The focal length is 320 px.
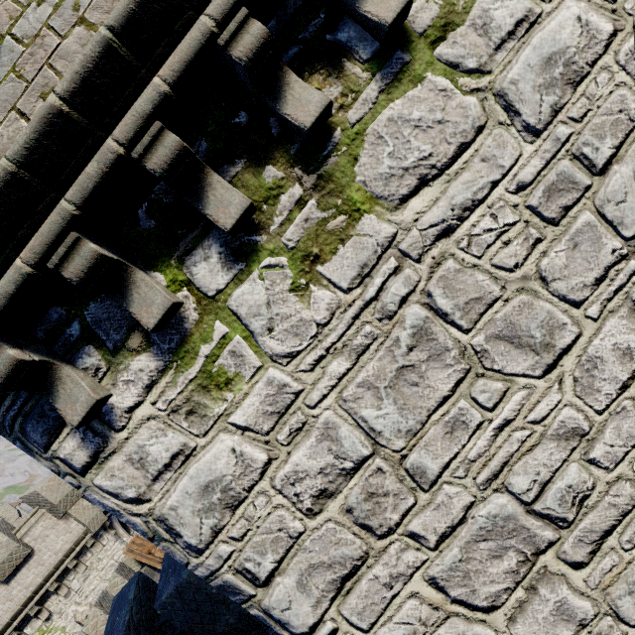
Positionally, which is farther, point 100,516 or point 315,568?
point 100,516

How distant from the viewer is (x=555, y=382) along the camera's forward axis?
2832mm

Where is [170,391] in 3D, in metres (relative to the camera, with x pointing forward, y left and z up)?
(2.73, 1.27, -0.64)

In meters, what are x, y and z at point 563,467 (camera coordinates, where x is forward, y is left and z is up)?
(2.88, -2.23, -1.36)

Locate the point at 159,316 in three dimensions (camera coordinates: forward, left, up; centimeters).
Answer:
(252, 125, 1)

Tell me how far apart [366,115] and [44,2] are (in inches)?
90.7

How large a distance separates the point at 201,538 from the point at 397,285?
2823 mm

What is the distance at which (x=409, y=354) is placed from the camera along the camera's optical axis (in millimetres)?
2777

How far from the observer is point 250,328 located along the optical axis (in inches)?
107

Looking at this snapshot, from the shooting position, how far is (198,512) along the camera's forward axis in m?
2.81

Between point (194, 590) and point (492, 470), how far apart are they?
19.6 ft

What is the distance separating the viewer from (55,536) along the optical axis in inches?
613

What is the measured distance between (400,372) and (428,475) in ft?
3.20

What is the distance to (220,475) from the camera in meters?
2.79

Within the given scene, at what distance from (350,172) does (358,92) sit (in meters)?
0.64

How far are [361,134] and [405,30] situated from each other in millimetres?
906

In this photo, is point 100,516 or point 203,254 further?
point 100,516

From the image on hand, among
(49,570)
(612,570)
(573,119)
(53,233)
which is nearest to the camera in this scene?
(53,233)

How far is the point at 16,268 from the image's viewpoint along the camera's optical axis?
7.34 ft

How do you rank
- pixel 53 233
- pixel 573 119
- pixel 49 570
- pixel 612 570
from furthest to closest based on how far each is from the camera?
pixel 49 570, pixel 612 570, pixel 573 119, pixel 53 233

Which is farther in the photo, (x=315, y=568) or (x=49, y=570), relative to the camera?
(x=49, y=570)

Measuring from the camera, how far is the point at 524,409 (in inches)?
112

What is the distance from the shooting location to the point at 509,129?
8.81 feet
